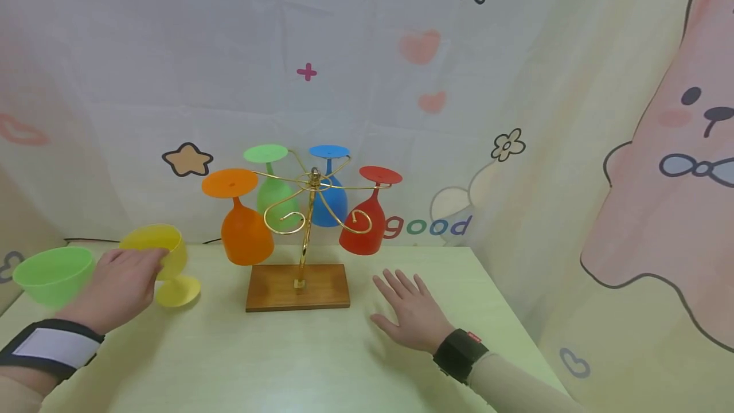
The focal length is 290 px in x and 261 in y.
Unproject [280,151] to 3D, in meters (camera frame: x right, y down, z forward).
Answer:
(-0.143, -0.107, 0.512)

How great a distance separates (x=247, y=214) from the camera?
46.4 centimetres

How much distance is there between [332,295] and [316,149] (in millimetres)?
346

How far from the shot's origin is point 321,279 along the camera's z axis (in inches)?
26.42

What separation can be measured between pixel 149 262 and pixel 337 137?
41.1 centimetres

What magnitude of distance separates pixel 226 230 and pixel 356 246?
232 millimetres

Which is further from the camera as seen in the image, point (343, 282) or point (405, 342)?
point (343, 282)

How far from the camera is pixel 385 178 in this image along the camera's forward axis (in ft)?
1.666

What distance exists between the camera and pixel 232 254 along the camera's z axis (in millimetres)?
498

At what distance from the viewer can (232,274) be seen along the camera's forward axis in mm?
649

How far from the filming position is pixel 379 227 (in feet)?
1.825

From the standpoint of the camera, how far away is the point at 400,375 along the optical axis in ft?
1.738

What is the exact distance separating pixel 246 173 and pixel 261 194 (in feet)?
0.426

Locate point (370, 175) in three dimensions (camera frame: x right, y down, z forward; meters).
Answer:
(0.015, -0.061, 0.505)

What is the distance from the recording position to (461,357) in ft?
1.357

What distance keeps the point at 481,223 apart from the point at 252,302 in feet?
2.063

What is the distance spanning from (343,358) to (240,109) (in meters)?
0.556

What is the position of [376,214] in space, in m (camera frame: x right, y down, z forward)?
(0.028, 0.015, 0.545)

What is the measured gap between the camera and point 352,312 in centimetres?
62.5
